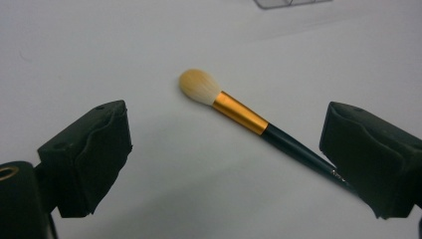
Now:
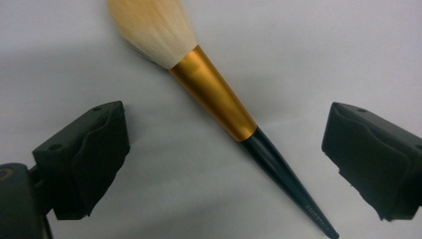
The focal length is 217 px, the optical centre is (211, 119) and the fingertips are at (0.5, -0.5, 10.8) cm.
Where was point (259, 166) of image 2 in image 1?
[278, 150]
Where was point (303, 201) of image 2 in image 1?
[325, 168]
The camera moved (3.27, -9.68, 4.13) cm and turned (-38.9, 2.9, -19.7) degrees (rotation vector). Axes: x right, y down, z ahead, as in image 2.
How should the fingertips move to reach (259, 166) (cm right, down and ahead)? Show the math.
In image 1: (278, 150)
Lens distortion: small
Corrected for the turn = (278, 150) rotated by (38.9, -2.9, 19.7) degrees = (284, 17)
Disparity in y = 17 − 166 = -149 px
Pixels from centre = 17 − 119 = -102 px
Depth = (focal length × move down − pixels from centre × move ahead) ÷ disparity = (217 × (-9.68) − (-102) × 4.13) ÷ (-149) = (-2100.56 − (-421.26)) ÷ (-149) = -1679.3 ÷ (-149) = 11.3 cm
Right of the camera = (x − centre x) × depth ÷ focal length = (259 − 211) × 11.3 ÷ 217 = 2.5 cm
Down from the camera = (y − centre y) × depth ÷ focal length = (166 − 119) × 11.3 ÷ 217 = 2.4 cm
Offset = (right, down, depth) − fingertips = (2.5, 2.4, 11.3) − (0.5, -0.5, 10.8) = (2.0, 2.9, 0.5) cm
Would closing now pinch that exact spot? no
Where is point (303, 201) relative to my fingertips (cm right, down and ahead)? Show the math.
In image 1: (325, 168)
Lens distortion: small
Corrected for the turn = (325, 168) rotated by (38.9, -2.9, 19.7) degrees = (317, 53)
Disparity in y = 53 − 201 = -148 px
Pixels from centre = 53 − 119 = -66 px
Depth = (focal length × move down − pixels from centre × move ahead) ÷ disparity = (217 × (-9.68) − (-66) × 4.13) ÷ (-148) = (-2100.56 − (-272.58)) ÷ (-148) = -1827.98 ÷ (-148) = 12.4 cm
Right of the camera = (x − centre x) × depth ÷ focal length = (303 − 211) × 12.4 ÷ 217 = 5.3 cm
Down from the camera = (y − centre y) × depth ÷ focal length = (201 − 119) × 12.4 ÷ 217 = 4.7 cm
Offset = (right, down, depth) − fingertips = (5.3, 4.7, 12.4) − (0.5, -0.5, 10.8) = (4.8, 5.2, 1.6) cm
Would closing now pinch that exact spot? no
